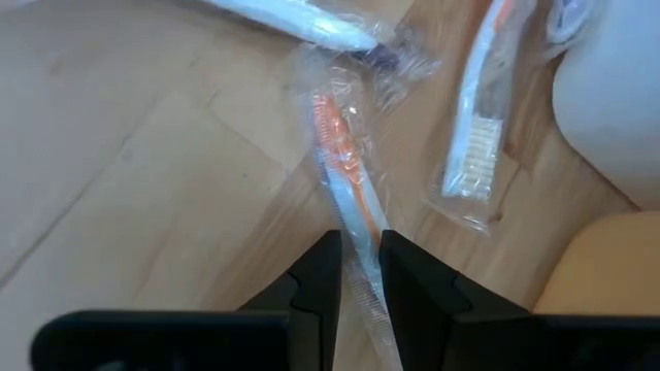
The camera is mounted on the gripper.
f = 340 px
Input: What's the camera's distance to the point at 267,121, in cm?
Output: about 8.3 cm
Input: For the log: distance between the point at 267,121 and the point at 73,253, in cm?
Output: about 5.2 cm
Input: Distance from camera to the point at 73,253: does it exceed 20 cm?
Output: no
